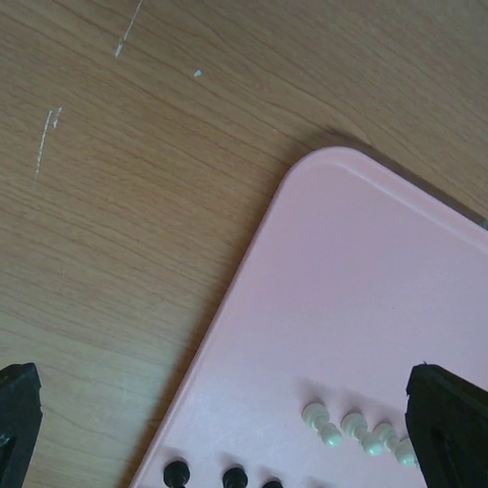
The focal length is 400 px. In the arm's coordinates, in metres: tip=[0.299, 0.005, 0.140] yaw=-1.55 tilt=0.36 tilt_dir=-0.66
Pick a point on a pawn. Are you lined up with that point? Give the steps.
Pawn: pixel (354, 426)
Where the gripper would land: (169, 274)
Offset right in the picture: about 0.112 m
Offset up in the picture: about -0.103 m
Picture right, in the arm's axes = (cos(yaw), sin(yaw)) = (cos(-1.55), sin(-1.55)) = (0.021, -1.000)
Picture up, in the arm's axes = (-sin(yaw), cos(yaw)) = (1.000, 0.021)
Move = offset right * picture right + offset up * picture up = 0.112 * (0.021, -1.000) + (-0.103) * (1.000, 0.021) = (-0.101, -0.114) m
Goal = tip + move = (0.299, 0.005) + (-0.101, -0.114) = (0.198, -0.109) m
Length of the move = sqrt((-0.101)^2 + (-0.114)^2) = 0.152 m
Lined up (within 0.02 m)? 0.152 >= 0.02, so no
